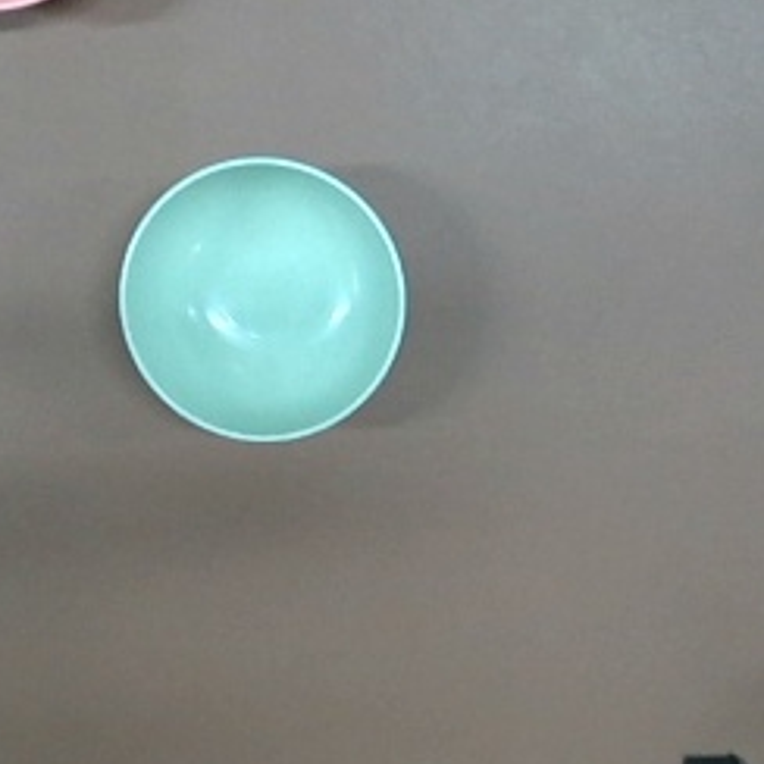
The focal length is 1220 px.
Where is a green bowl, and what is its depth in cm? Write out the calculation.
Position in the image: (264, 295)
Edges: (120, 299), (405, 299)
Size in pixels = 405 - 120 = 285 px
Physical size ≈ 13.9 cm
Distance = focal length * physical size / size in pixels = 1220 * 13.9 / 285 = 59.5 cm
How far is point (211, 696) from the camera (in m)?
0.652
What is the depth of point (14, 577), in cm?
64.5
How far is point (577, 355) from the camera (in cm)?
61.8
